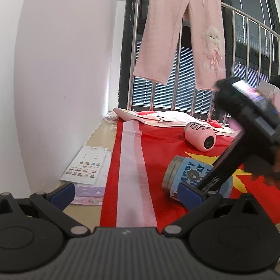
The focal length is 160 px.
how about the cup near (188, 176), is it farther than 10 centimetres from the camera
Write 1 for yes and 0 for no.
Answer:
1
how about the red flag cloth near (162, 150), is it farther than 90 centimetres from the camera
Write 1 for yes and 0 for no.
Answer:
0
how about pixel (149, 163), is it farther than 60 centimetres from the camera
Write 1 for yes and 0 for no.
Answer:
0
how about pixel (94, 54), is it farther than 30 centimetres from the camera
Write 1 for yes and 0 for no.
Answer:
1
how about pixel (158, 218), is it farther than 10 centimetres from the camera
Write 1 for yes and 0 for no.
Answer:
1
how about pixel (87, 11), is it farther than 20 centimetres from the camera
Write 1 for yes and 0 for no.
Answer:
1
